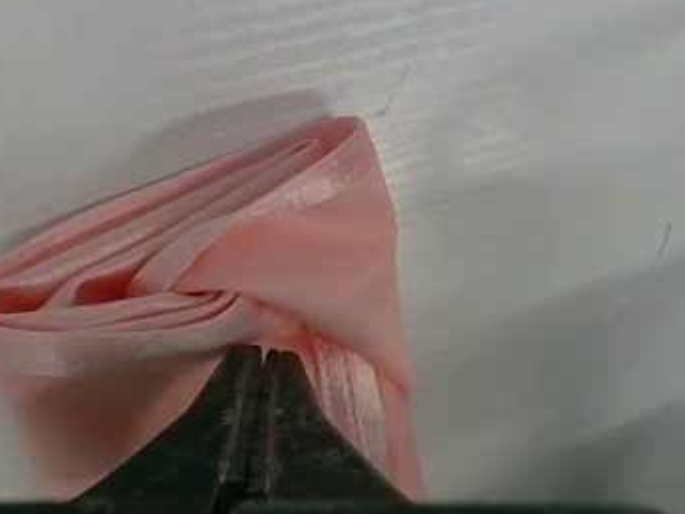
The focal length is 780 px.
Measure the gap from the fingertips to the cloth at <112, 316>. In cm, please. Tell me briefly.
About 3.1 centimetres straight-line.
